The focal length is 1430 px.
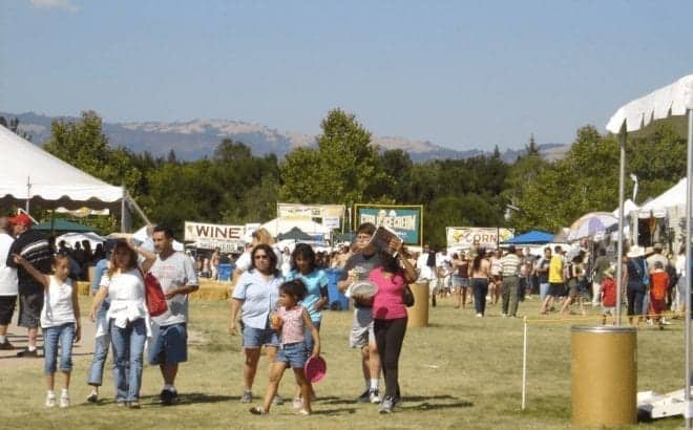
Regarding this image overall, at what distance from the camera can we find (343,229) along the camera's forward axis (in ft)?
227

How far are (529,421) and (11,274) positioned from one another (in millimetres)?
8785

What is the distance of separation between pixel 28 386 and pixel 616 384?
675cm

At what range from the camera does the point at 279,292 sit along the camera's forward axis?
44.4ft

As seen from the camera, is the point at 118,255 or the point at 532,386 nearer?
the point at 118,255

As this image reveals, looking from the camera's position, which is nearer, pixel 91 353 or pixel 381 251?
pixel 381 251

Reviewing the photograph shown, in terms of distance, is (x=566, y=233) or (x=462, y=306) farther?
(x=566, y=233)

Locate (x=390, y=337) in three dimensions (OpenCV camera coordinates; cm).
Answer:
(42, 117, 1359)

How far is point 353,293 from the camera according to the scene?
13.7m

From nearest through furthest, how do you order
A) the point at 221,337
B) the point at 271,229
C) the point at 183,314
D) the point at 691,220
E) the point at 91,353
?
the point at 691,220, the point at 183,314, the point at 91,353, the point at 221,337, the point at 271,229

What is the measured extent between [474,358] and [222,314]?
12945 mm

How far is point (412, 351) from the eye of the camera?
2175 centimetres

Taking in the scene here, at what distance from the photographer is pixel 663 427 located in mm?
12523

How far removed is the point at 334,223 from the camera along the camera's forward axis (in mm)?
64938

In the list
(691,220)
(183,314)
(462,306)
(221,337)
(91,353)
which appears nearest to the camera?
(691,220)

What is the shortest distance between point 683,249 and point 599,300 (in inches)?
245

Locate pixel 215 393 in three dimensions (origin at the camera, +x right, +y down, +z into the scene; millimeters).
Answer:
(-1420, 1944, 15484)

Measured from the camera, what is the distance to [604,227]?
44.5 metres

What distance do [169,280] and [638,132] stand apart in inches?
192

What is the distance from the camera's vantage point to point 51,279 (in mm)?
14297

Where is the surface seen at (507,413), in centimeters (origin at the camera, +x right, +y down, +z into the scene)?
(157, 194, 1391)

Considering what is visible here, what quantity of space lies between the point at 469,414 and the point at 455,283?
27726mm

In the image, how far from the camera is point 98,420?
1289 centimetres
